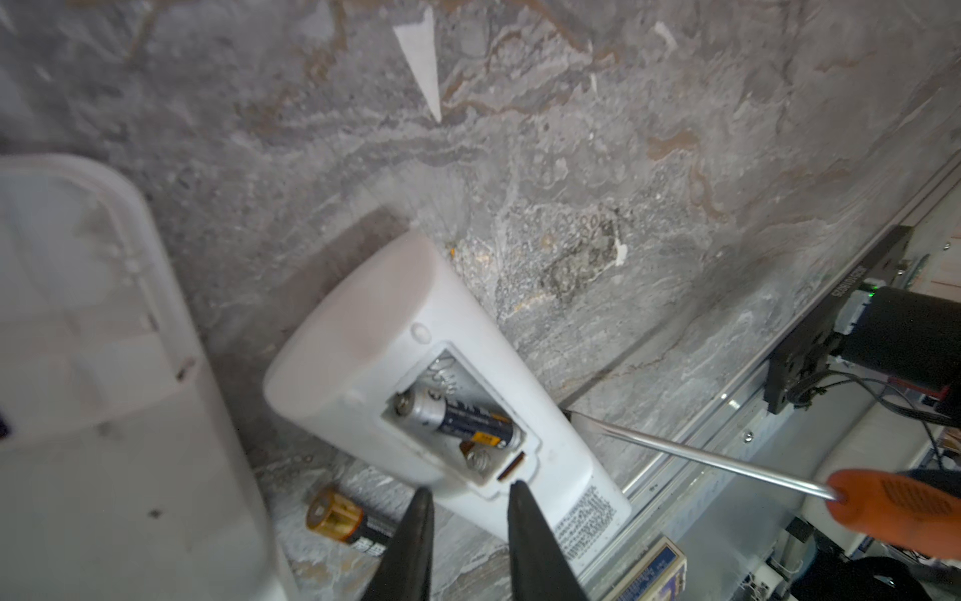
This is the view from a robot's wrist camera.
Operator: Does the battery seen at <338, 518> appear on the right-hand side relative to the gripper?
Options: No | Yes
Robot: No
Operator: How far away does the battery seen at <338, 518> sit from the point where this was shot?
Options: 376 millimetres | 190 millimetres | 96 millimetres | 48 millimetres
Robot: 96 millimetres
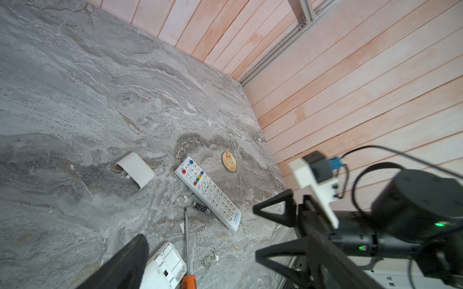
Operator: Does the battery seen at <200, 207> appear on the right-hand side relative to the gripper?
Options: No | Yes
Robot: No
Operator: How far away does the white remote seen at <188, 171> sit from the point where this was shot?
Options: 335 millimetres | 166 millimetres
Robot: 335 millimetres
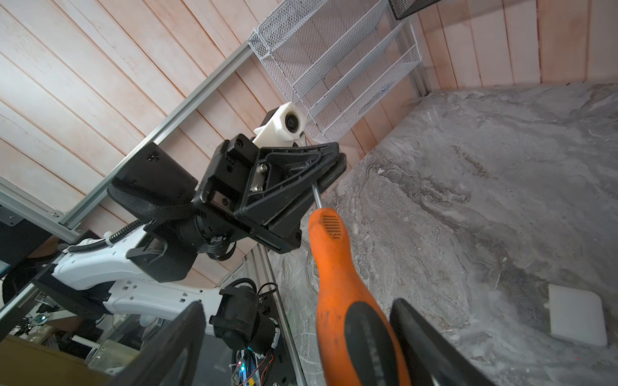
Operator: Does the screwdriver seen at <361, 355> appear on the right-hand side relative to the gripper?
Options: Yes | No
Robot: Yes
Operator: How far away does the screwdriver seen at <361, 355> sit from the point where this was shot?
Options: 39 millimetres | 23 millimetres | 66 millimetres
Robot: 66 millimetres
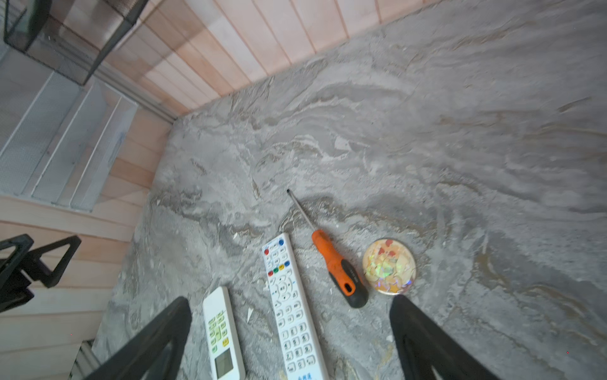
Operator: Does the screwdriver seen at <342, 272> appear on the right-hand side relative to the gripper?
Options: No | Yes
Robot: Yes
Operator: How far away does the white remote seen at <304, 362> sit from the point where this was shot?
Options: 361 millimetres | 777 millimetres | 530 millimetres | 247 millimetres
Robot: 247 millimetres
